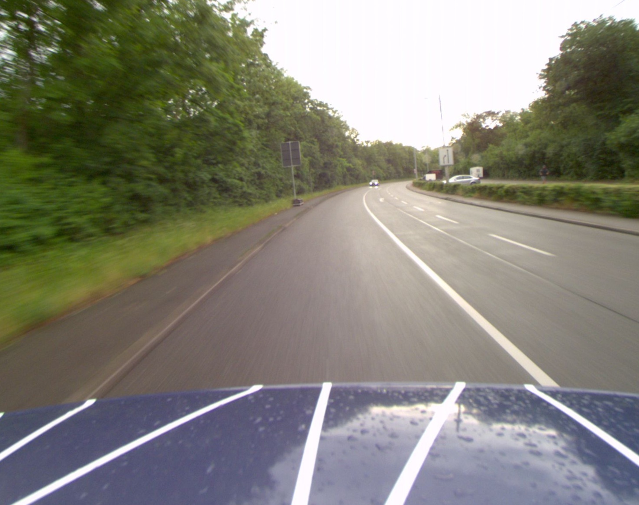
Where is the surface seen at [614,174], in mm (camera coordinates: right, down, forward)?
(29563, -7816, 38146)

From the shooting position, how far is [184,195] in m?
16.8

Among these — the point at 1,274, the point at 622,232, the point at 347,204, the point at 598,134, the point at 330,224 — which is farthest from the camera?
the point at 598,134

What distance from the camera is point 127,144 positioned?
10.0 metres

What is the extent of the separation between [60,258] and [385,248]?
23.4ft

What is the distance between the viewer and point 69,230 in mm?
8856

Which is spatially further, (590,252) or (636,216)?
(636,216)

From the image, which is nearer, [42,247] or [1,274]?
[1,274]

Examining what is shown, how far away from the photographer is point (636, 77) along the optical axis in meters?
31.6

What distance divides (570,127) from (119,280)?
201 feet

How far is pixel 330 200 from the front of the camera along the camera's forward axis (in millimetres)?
32473

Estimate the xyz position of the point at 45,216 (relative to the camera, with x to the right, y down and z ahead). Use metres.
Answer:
(-5.79, -0.80, 8.45)

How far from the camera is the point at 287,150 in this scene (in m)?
25.6

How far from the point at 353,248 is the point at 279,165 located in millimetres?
20749

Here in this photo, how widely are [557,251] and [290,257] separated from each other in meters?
5.90

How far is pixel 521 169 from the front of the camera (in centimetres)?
6389

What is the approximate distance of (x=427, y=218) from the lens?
1602 centimetres

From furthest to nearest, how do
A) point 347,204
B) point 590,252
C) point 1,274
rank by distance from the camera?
point 347,204, point 590,252, point 1,274

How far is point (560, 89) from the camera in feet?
121

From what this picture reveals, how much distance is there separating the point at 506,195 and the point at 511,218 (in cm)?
658

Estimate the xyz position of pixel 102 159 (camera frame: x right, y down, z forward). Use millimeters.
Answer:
(-6471, -2810, 11615)

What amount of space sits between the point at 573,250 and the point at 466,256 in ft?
8.22

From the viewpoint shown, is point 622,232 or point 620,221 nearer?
point 622,232
